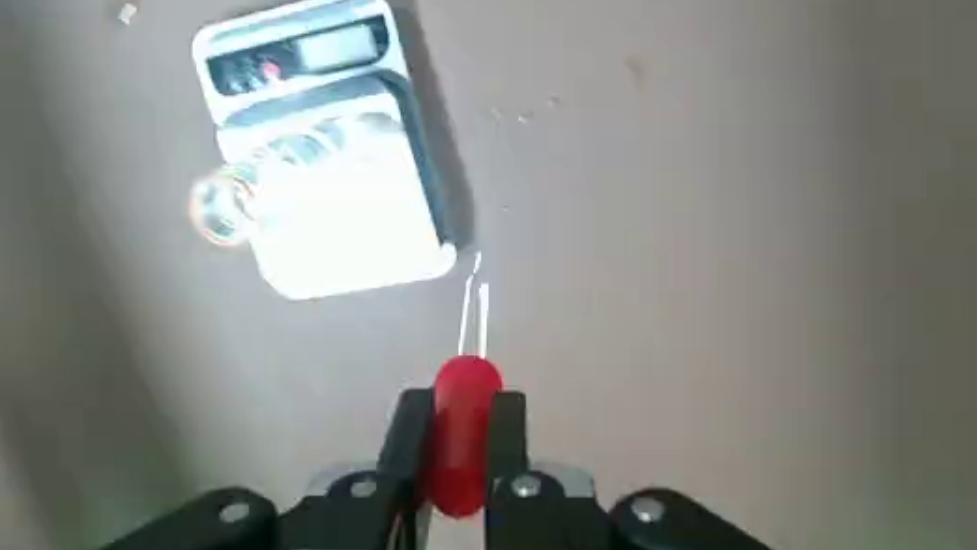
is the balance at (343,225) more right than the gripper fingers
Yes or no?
no
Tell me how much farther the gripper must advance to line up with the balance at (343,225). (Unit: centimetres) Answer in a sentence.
Moving straight along its axis, the tool tip reaches the level of the balance at (343,225) after 35 centimetres.
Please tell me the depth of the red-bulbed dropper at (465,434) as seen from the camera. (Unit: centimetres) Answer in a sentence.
Measured from the camera, the red-bulbed dropper at (465,434) is 14 centimetres away.
